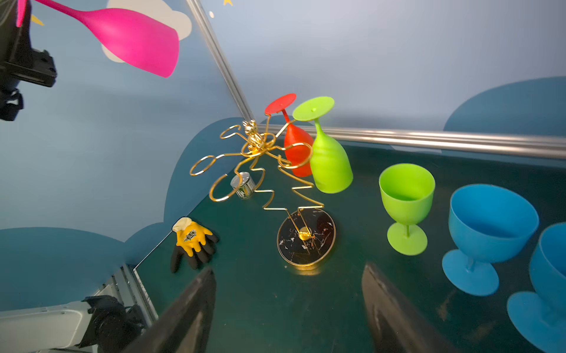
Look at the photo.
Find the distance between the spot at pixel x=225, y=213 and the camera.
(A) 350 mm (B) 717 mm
B

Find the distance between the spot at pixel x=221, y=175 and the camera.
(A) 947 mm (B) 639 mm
A

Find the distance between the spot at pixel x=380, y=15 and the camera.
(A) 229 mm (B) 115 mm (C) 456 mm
C

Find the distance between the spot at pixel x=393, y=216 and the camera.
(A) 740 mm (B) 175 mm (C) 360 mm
C

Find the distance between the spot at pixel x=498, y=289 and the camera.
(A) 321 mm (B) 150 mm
A

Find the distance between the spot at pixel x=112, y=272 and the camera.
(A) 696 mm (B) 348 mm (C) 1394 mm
A

